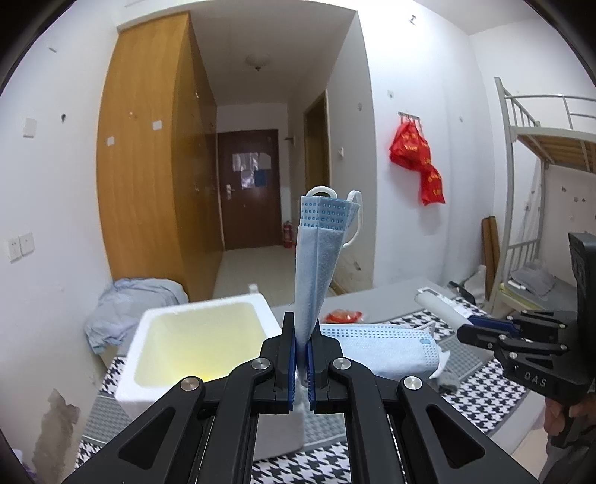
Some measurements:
Input: is the open white foam box at (x=194, y=343) further away than 0.1 m from cam
Answer yes or no.
Output: yes
Input: depth from camera for the grey sock at (x=447, y=380)
Output: Roughly 0.28 m.
Input: How far away does the blue face mask at (x=317, y=261) sit from the point where this was shot?
Output: I'd estimate 0.09 m.
Input: Could you estimate how far the point at (x=205, y=343) is from the camera?
Output: About 0.30 m.
Input: Estimate the distance from the camera to the point at (x=317, y=423).
Output: I'd say 0.27 m.
